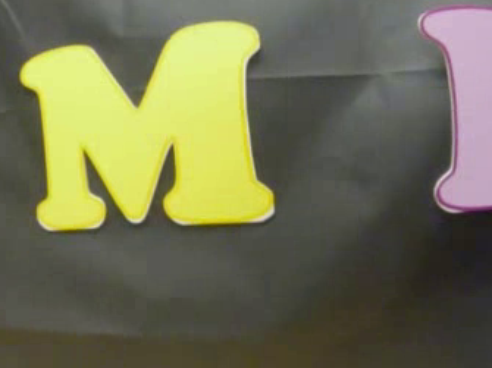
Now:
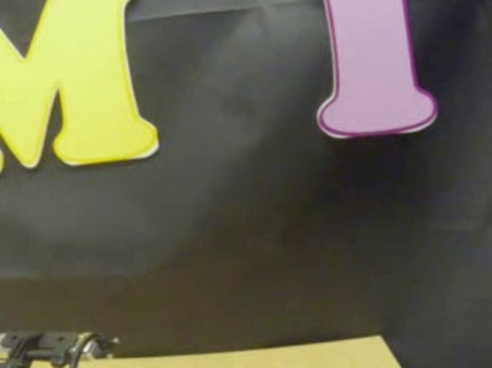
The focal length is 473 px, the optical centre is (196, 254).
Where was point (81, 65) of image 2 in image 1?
[198, 120]
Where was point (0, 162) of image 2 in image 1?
[103, 213]
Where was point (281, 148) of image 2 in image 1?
[396, 221]
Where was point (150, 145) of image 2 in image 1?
[266, 210]
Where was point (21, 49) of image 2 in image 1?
[133, 97]
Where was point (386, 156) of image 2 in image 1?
[488, 226]
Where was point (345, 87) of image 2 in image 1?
[463, 162]
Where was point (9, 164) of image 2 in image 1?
[112, 217]
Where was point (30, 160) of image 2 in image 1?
[135, 215]
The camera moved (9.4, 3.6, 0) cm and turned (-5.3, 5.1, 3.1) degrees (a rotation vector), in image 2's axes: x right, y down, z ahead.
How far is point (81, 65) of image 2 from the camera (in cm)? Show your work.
Same point in image 1: (198, 120)
Lens distortion: too large to triangulate
Depth by eye: about 58.8 cm
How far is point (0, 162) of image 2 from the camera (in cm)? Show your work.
Same point in image 1: (103, 213)
Lens distortion: too large to triangulate
Depth by eye: about 65.2 cm
